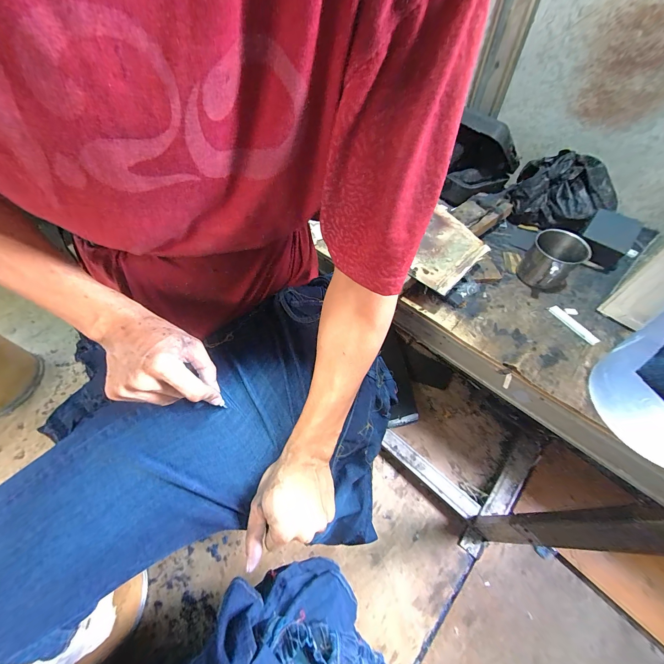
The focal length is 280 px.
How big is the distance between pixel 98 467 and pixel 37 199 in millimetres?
278

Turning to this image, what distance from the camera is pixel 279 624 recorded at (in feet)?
1.748

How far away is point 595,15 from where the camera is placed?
0.535 meters

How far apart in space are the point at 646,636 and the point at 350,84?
5.173 feet

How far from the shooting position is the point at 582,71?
0.584 metres

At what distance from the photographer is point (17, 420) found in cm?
131.8

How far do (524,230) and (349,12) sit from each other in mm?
577

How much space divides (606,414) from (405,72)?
459 mm

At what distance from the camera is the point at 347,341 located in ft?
1.014

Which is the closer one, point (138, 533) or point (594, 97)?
point (138, 533)

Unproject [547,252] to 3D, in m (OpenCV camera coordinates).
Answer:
(0.359, -0.133, 0.470)

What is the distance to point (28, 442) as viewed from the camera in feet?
4.112

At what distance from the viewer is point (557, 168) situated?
0.552 meters

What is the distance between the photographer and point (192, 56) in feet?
0.490

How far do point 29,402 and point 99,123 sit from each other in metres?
1.853

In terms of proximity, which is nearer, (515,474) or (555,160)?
(555,160)

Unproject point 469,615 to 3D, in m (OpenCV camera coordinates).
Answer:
(0.432, 0.888, 0.880)

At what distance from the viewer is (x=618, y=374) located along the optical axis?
35.4 centimetres

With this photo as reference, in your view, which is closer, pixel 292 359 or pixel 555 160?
pixel 292 359

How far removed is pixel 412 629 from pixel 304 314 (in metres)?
1.086

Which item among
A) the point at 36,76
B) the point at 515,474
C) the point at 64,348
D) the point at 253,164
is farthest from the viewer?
the point at 64,348

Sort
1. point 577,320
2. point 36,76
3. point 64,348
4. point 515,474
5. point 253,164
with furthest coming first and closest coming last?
point 64,348 > point 515,474 > point 577,320 > point 253,164 > point 36,76

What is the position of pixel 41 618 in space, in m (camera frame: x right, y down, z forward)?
(-0.269, 0.265, 0.261)
